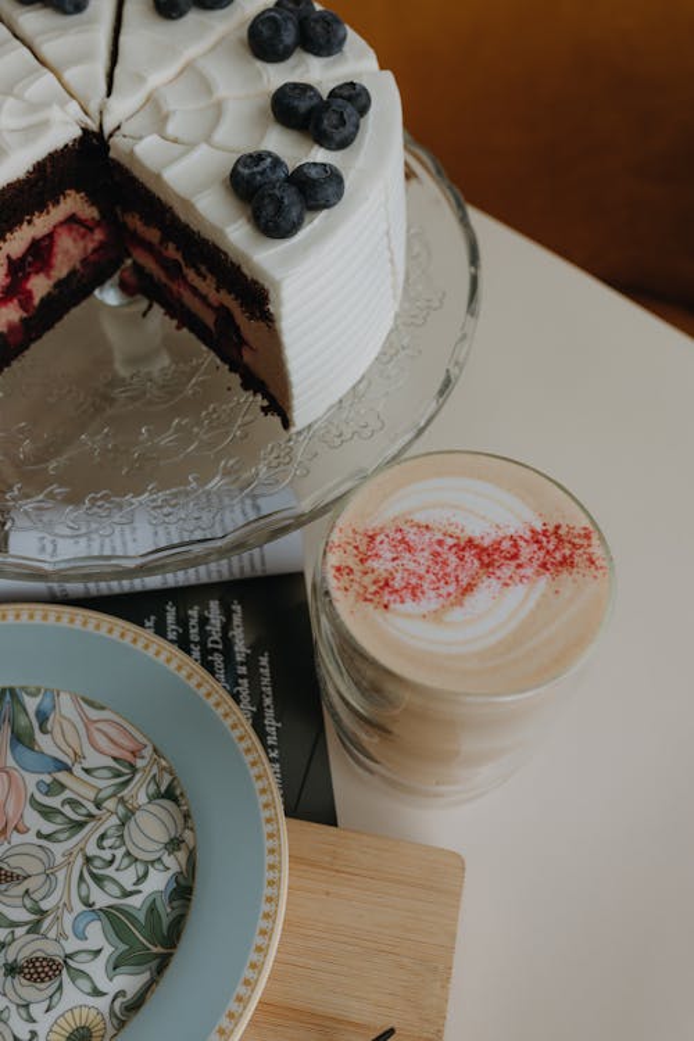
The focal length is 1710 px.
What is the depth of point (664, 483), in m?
0.603
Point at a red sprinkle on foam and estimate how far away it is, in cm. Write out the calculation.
Position in the image: (455, 560)
Edges: (331, 568), (600, 551)
Span in the image = sqrt((600 - 331)^2 + (568 - 551)^2) = 270 px
Physical span ≈ 7.8 cm
Depth = focal length * physical span / span in the image = 1710 * 7.8 / 270 = 49.4 cm
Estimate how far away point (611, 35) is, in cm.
70.8
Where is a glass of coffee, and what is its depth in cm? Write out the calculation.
Position in the image: (455, 618)
Edges: (403, 790), (505, 460)
Span in the image = sqrt((505 - 403)^2 + (790 - 460)^2) = 345 px
Physical span ≈ 9.9 cm
Depth = focal length * physical span / span in the image = 1710 * 9.9 / 345 = 49.1 cm
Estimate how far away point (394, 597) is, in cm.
48.4
